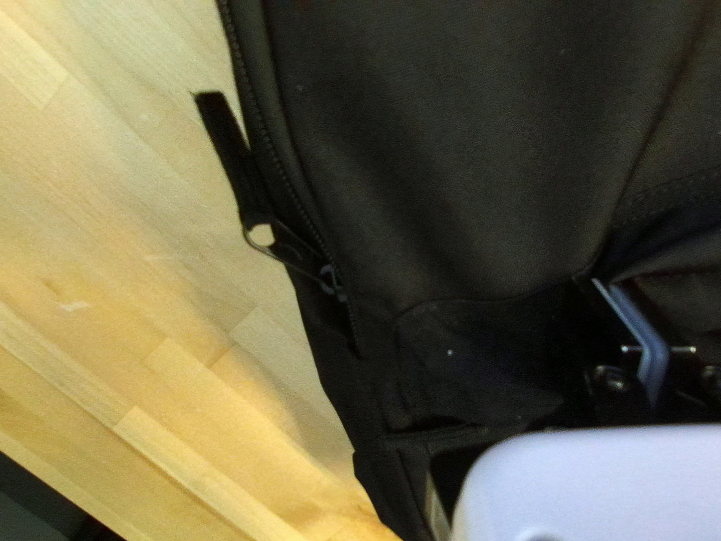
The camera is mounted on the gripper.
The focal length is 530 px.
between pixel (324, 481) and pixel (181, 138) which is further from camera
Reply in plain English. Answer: Pixel (324, 481), I'd say.
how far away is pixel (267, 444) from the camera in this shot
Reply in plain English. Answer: It's about 14.2 inches away.
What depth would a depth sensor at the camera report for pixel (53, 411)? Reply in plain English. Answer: Close to 14.5 inches.
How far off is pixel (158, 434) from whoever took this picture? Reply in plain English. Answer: I'd estimate 14.4 inches.
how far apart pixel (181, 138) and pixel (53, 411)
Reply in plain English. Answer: Roughly 8.3 inches.
